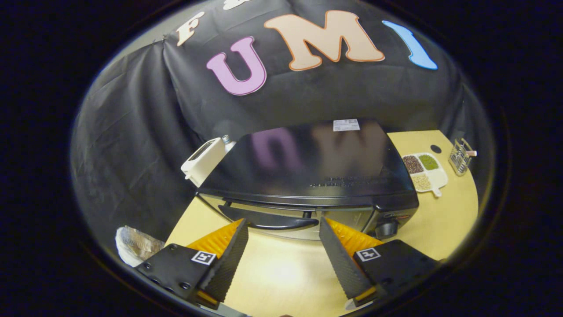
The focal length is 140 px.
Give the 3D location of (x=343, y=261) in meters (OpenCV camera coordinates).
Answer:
(0.038, 0.072, 0.067)

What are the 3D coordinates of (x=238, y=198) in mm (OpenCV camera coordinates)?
(-59, 50, 173)

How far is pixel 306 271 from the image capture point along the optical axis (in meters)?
0.206

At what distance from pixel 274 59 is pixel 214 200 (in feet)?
1.830

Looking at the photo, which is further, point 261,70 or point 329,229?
point 261,70

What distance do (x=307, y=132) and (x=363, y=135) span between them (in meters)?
0.103

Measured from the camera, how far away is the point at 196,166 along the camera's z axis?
16.72 inches

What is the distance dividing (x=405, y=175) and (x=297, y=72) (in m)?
0.512

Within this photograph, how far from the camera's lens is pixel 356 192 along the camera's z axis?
4.96 inches

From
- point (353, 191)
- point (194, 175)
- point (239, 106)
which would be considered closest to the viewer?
point (353, 191)

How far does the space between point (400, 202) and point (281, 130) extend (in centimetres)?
26.7

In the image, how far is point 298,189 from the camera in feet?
0.510

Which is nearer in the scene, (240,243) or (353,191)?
(240,243)

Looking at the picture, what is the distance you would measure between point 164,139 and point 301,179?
2.494 feet

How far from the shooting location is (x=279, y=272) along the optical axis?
0.714ft

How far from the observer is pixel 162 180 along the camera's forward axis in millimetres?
512

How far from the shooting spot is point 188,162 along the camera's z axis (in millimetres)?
456

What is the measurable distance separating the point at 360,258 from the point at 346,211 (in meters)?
0.069

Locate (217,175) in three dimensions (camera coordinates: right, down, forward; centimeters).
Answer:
(-11.9, 2.2, 23.6)

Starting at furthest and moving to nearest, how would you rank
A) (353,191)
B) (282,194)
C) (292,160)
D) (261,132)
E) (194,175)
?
1. (194,175)
2. (261,132)
3. (292,160)
4. (282,194)
5. (353,191)

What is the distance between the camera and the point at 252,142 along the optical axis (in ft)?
0.974

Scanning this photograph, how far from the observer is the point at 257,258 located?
0.838ft

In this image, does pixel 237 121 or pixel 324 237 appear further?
pixel 237 121
